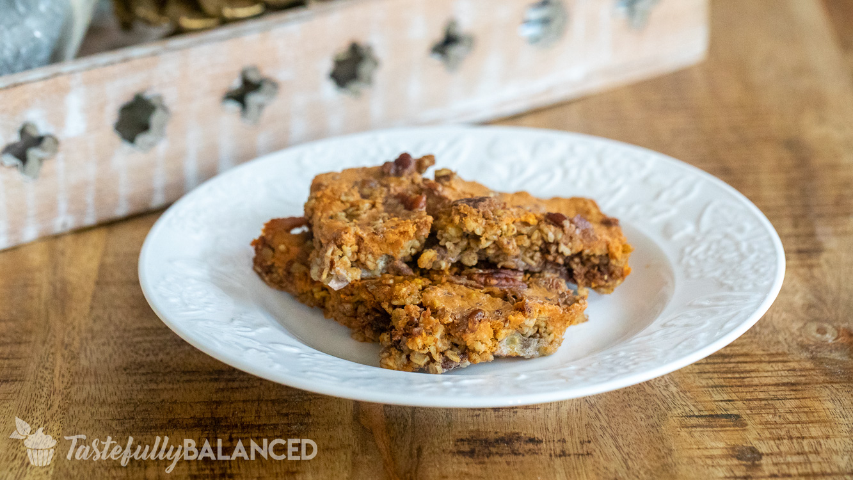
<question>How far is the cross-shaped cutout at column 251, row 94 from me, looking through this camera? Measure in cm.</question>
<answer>48.9</answer>
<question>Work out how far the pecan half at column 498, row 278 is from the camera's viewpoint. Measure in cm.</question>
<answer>37.5</answer>
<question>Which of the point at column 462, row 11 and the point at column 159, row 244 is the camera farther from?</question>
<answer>point at column 462, row 11</answer>
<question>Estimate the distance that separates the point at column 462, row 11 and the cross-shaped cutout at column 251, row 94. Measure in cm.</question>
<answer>10.4</answer>
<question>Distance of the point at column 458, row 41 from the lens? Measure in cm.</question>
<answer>53.0</answer>
